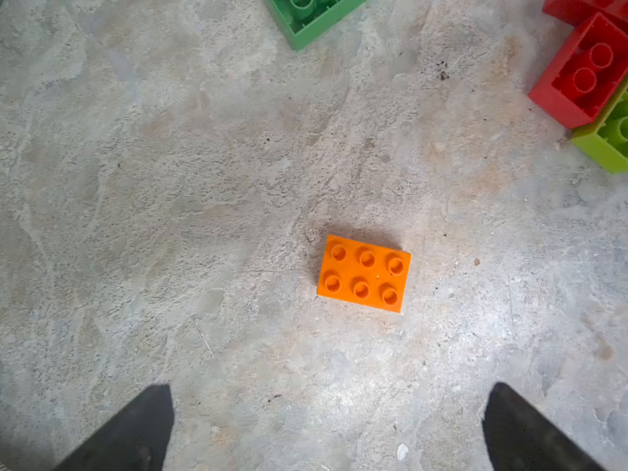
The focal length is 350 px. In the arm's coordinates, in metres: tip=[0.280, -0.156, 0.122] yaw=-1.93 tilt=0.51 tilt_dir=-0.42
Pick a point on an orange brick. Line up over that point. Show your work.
Orange brick: at (364, 271)
Where the gripper would land: (322, 297)
Gap right in the picture ≈ 0.022 m
Gap up in the picture ≈ 0.017 m
Picture right, in the arm's axes = (cos(yaw), sin(yaw)) = (cos(-1.93), sin(-1.93)) = (-0.352, -0.936)
Picture up, in the arm's axes = (-sin(yaw), cos(yaw)) = (0.936, -0.352)
Move = gap right · picture right + gap up · picture up = 0.022 · (-0.352, -0.936) + 0.017 · (0.936, -0.352) = (0.008, -0.027) m
Target = tip + move = (0.280, -0.156) + (0.008, -0.027) = (0.288, -0.183) m
Distance to move = √(0.008² + (-0.027)²) = 0.028 m
Lined up before moving (within 0.02 m)? 0.028 ≥ 0.02, so no
